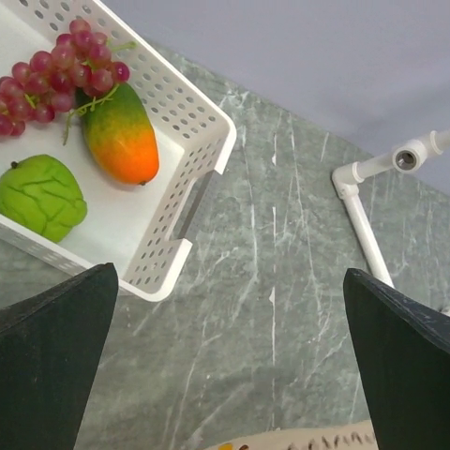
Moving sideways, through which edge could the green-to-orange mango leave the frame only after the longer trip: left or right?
right
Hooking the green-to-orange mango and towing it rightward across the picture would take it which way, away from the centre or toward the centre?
toward the centre
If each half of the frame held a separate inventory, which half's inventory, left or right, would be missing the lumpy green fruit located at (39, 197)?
right
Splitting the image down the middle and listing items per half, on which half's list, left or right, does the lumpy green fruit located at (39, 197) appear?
left
